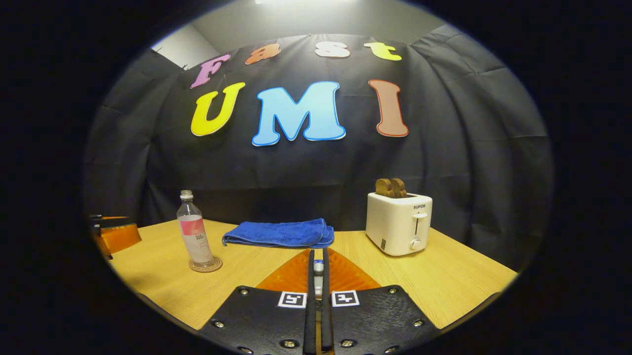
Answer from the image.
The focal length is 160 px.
point-to-point distance point (x=260, y=77)–point (x=228, y=228) (mm)	781
farther item, point (x=379, y=292) vs point (x=260, y=77)	point (x=260, y=77)
Distance (point (x=329, y=142), point (x=291, y=197)) (mm)	263
distance camera to point (x=328, y=183) (mm)	550
distance camera to point (x=293, y=97) (mm)	550
measured distance point (x=293, y=97) to point (x=328, y=183) (mm)	411
point (x=291, y=197) depth from viewpoint (mm)	561
